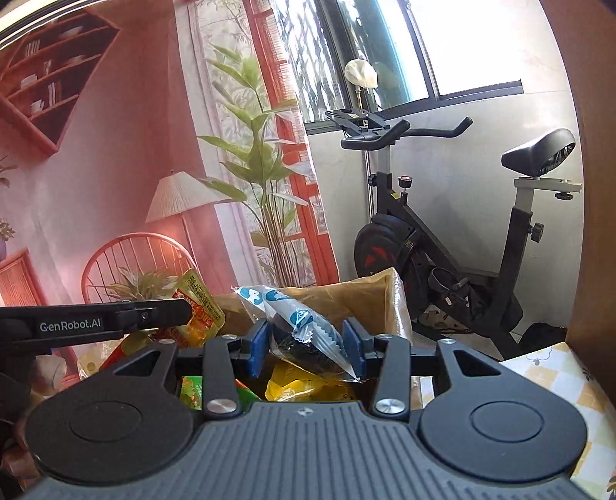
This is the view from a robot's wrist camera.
Query: Camera-to-point (442,193) range, in cm?
Result: 116.2
Query: Calculate the distance from the pink printed backdrop at (116,154) to point (83,135). (Unit: cm)
Result: 13.6
Query: Depth to point (136,117), please. (Unit: cm)
Result: 69.2
